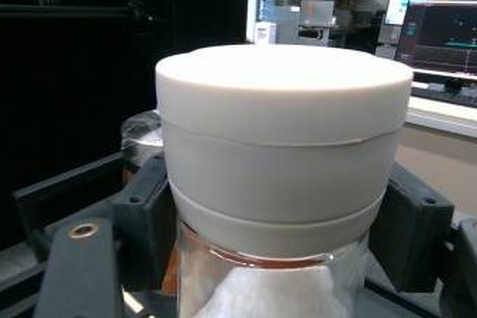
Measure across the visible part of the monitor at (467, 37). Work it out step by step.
Actual size ≈ 39.0 cm
Opposite edges: (467, 0), (467, 83)
Size in pixels = 83 - 0 = 83 px
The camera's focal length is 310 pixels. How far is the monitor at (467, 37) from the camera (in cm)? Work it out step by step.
Distance from the camera = focal length × actual size / size in pixels = 310 × 39.0 / 83 = 145.7 cm
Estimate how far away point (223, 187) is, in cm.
6.2
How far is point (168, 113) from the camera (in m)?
0.064
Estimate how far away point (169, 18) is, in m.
1.253
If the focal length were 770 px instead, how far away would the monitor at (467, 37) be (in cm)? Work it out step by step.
Distance from the camera = focal length × actual size / size in pixels = 770 × 39.0 / 83 = 361.8 cm
